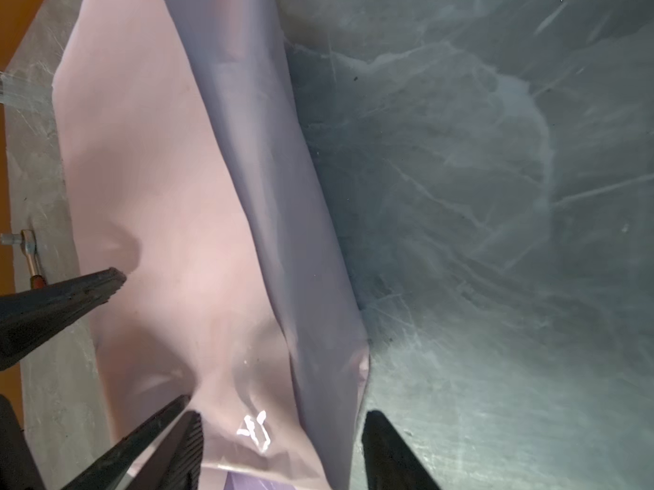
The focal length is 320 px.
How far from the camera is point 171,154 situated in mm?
116

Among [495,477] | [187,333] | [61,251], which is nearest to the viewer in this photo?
[187,333]

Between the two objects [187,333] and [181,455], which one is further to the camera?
[187,333]

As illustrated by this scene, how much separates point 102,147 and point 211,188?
77 mm

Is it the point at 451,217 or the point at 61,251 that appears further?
the point at 61,251

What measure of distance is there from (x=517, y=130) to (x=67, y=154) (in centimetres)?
21.6

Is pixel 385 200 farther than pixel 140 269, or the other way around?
pixel 385 200

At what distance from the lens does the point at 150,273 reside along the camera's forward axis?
130 millimetres

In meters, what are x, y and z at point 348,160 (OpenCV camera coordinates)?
(0.010, -0.042, 0.173)

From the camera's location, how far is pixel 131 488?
60 mm

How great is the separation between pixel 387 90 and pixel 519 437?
15.3 centimetres

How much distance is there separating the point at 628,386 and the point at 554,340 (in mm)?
22

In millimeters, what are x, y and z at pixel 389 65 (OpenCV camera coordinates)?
(29, -82, 162)

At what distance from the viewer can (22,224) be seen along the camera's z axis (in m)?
0.459

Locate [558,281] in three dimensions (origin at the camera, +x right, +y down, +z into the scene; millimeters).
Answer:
(85, 13, 133)

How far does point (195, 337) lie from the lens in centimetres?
11.8

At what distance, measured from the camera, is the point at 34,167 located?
0.423m

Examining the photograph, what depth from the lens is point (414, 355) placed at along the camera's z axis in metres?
0.159

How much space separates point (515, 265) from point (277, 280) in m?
0.097

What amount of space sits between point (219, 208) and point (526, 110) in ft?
0.406

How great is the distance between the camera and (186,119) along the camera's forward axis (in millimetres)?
111

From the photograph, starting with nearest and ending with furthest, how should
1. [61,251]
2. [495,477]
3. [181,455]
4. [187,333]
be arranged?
[181,455] < [187,333] < [495,477] < [61,251]

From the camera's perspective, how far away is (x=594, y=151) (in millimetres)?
128
